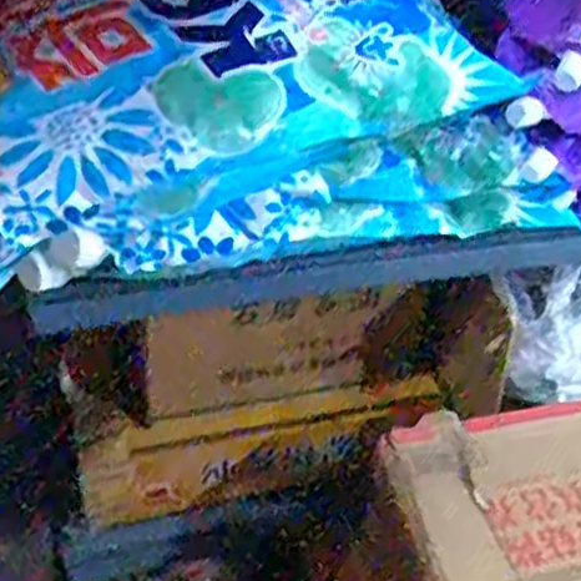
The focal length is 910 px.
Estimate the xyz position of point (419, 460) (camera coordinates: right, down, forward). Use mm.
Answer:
(125, 165, 879)

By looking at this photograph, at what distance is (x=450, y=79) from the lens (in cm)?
74.1

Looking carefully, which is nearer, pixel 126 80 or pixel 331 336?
pixel 126 80

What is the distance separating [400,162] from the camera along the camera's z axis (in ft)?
2.66

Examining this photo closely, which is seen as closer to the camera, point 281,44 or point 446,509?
point 281,44

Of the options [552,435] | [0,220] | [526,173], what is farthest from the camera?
[552,435]

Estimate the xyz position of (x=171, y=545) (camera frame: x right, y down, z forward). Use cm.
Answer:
(-13.4, 29.0, 105.2)

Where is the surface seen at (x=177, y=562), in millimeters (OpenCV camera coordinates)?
(-127, 309, 1050)

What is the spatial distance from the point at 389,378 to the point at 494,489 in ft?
0.56

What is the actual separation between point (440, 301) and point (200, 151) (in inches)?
12.66

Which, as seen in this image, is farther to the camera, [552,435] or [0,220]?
[552,435]

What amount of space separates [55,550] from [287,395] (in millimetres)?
323

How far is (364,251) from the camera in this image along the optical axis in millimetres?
867

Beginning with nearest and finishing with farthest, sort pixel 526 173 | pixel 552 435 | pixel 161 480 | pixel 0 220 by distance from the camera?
pixel 0 220, pixel 526 173, pixel 552 435, pixel 161 480

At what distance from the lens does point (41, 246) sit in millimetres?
743

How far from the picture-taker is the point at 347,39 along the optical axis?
729 mm

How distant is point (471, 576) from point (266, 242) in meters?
0.35

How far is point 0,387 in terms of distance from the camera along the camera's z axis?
1030 millimetres

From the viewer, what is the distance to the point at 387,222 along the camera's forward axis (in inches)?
32.71

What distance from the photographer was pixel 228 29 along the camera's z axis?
0.74m

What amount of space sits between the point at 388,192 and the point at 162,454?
0.42m

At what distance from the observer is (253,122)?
71.7cm

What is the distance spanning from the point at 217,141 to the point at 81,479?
0.50 metres
